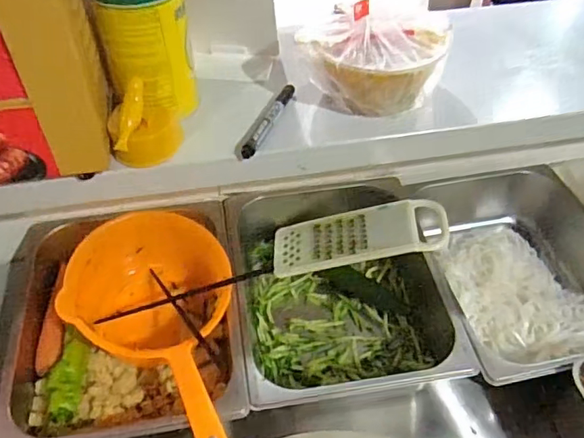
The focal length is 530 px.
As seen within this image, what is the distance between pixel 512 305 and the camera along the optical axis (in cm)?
70.5

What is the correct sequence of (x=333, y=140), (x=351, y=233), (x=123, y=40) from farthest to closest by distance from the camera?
1. (x=351, y=233)
2. (x=333, y=140)
3. (x=123, y=40)

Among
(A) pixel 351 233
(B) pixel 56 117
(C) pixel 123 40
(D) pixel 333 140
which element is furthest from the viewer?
(A) pixel 351 233

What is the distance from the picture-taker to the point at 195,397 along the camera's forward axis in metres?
0.546

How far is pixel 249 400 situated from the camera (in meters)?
0.565

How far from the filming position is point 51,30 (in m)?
0.472

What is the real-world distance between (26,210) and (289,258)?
15.49 inches

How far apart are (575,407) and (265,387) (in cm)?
36.0

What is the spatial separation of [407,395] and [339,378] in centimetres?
10.5

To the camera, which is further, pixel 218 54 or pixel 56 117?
pixel 218 54

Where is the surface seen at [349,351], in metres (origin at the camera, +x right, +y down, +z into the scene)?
(0.077, 0.177, 0.703)

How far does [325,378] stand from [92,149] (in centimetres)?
38.5

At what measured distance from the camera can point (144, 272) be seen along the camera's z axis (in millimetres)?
719

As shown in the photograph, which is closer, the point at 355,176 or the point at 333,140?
the point at 333,140

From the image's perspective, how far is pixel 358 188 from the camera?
0.808 meters

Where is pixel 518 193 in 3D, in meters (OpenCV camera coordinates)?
(0.364, -0.041, 0.851)

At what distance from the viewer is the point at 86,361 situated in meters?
0.643

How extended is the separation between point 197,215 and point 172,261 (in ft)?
0.242

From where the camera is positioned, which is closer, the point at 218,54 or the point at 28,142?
the point at 28,142

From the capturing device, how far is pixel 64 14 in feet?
1.555

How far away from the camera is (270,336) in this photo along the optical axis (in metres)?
0.710

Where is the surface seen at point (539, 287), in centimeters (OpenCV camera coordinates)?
(35.1, 9.7, 74.8)
